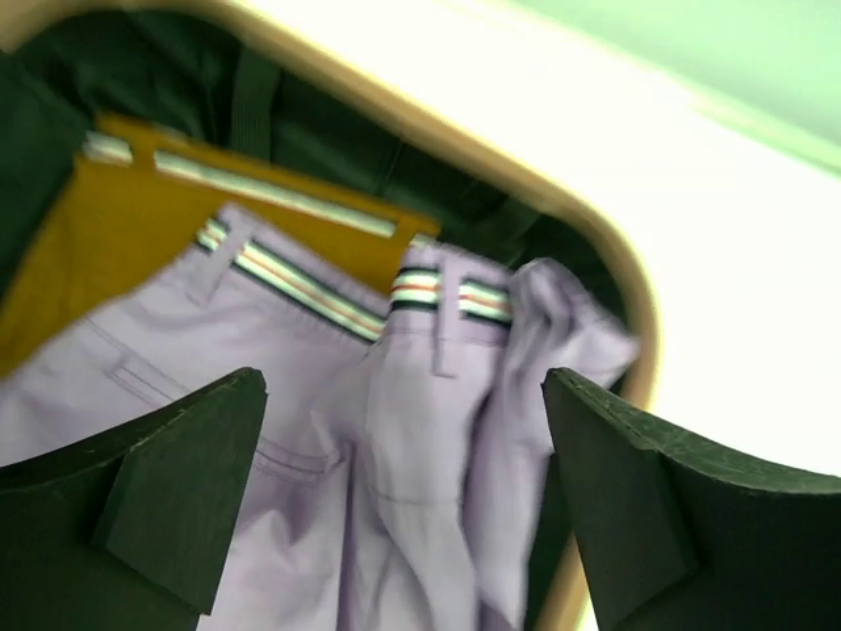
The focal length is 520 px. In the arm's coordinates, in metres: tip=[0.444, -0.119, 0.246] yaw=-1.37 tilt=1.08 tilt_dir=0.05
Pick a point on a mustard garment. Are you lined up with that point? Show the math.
Mustard garment: at (118, 210)
Where the gripper would land if lowered straight down: (358, 391)
Error right in the picture ≈ -0.129 m
Error up in the picture ≈ 0.104 m
Picture right, in the arm's axes = (cos(yaw), sin(yaw)) = (cos(-1.37), sin(-1.37)) = (0.199, -0.980)
Picture up, in the arm's axes = (-sin(yaw), cos(yaw)) = (0.980, 0.199)
Move = error right × picture right + error up × picture up = -0.129 × (0.199, -0.980) + 0.104 × (0.980, 0.199) = (0.076, 0.147) m
Goal = tip + move = (0.444, -0.119) + (0.076, 0.147) = (0.520, 0.028) m
Distance to move = √(0.076² + 0.147²) = 0.165 m
Lined up (within 0.02 m)? 0.165 ≥ 0.02, so no
